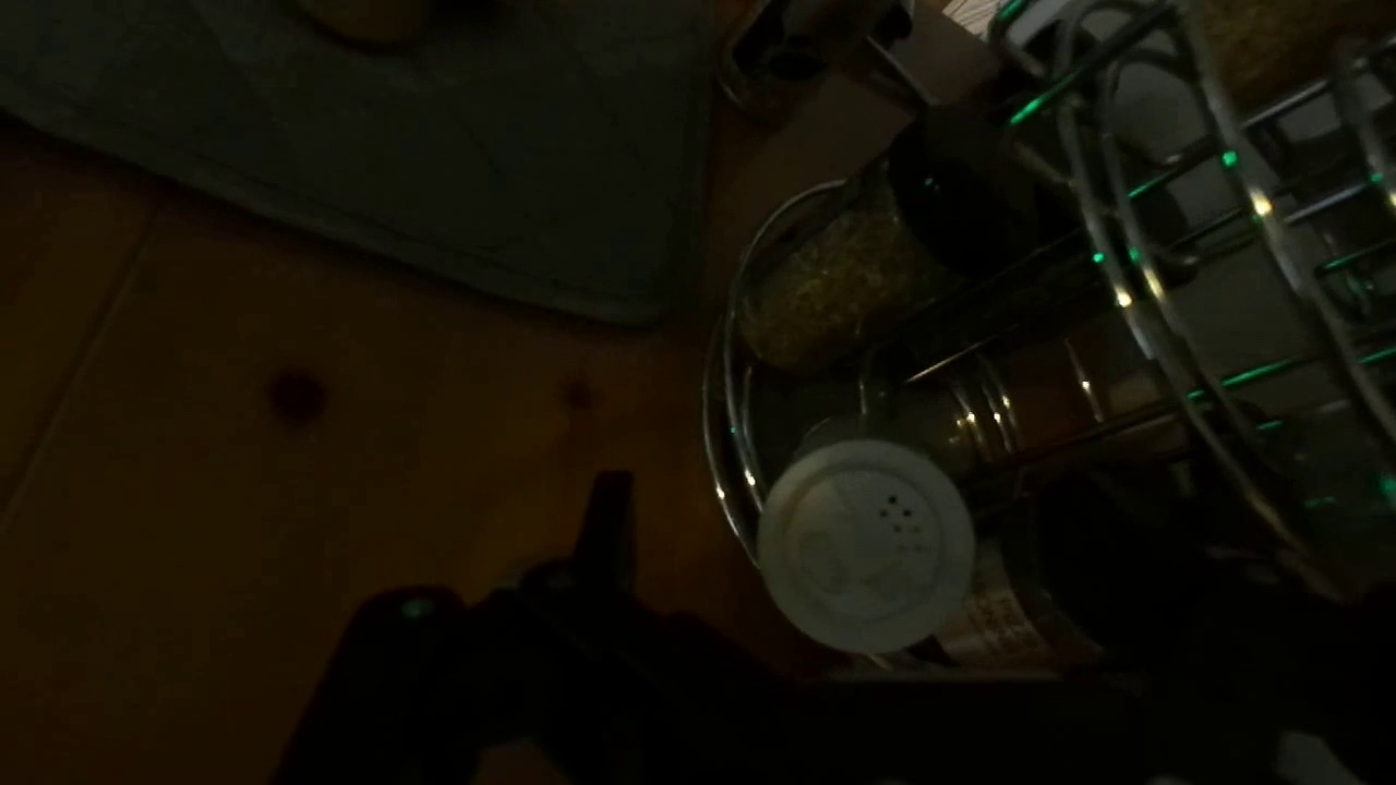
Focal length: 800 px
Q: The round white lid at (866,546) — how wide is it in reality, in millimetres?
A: 47 millimetres
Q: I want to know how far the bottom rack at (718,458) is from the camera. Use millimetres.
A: 238 millimetres
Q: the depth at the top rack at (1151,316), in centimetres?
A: 14.2 centimetres
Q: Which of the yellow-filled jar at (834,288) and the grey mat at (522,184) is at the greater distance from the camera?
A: the grey mat
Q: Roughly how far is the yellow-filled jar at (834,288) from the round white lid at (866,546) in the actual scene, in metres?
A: 0.075 metres
